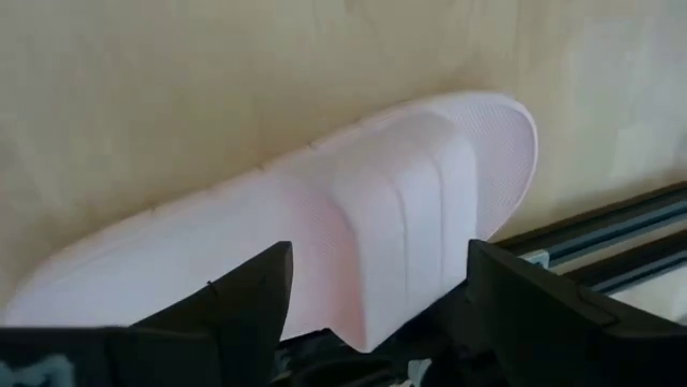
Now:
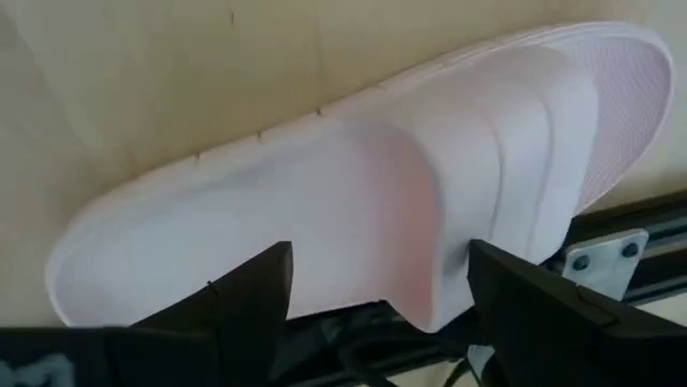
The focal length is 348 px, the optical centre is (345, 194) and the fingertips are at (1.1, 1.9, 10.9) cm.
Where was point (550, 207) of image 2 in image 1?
[451, 242]
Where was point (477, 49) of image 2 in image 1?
[385, 115]
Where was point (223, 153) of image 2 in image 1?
[177, 205]
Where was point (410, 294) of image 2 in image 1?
[347, 320]
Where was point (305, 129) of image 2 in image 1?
[248, 183]
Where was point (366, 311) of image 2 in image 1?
[313, 339]
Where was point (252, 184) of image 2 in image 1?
[202, 230]
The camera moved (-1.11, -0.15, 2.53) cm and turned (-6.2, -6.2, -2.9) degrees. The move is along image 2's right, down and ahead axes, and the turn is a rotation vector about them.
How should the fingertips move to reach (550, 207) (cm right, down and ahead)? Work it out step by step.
Match in image 1: (451, 242)
Lens distortion: small
Without the rotation = (451, 242) rotated by (6.2, 6.2, 2.9) degrees = (491, 212)
Shift in x = 491 - 550 = -59 px
Pixels from centre = 491 - 345 = 146 px
Depth = (focal length · move right - pixels from centre · move ahead) / shift = (348 · (-1.11) - 146 · 2.53) / (-59) = (-386.28 - 369.38) / (-59) = -755.66 / (-59) = 12.8 cm
Right of the camera = (x - centre x) · depth / focal length = (550 - 345) · 12.8 / 348 = 7.5 cm
Down from the camera = (y - centre y) · depth / focal length = (207 - 194) · 12.8 / 348 = 0.5 cm
Offset = (right, down, depth) - fingertips = (7.5, 0.5, 12.8) - (1.1, 1.9, 10.9) = (6.4, -1.4, 1.9) cm
Between the fingers? no
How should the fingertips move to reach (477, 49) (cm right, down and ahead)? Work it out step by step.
Match in image 1: (385, 115)
Lens distortion: small
Without the rotation = (385, 115) rotated by (6.2, 6.2, 2.9) degrees = (431, 75)
Shift in x = 431 - 477 = -46 px
Pixels from centre = 431 - 345 = 86 px
Depth = (focal length · move right - pixels from centre · move ahead) / shift = (348 · (-1.11) - 86 · 2.53) / (-46) = (-386.28 - 217.58) / (-46) = -603.86 / (-46) = 13.1 cm
Right of the camera = (x - centre x) · depth / focal length = (477 - 345) · 13.1 / 348 = 5.0 cm
Down from the camera = (y - centre y) · depth / focal length = (49 - 194) · 13.1 / 348 = -5.5 cm
Offset = (right, down, depth) - fingertips = (5.0, -5.5, 13.1) - (1.1, 1.9, 10.9) = (3.9, -7.4, 2.2) cm
Between the fingers? no
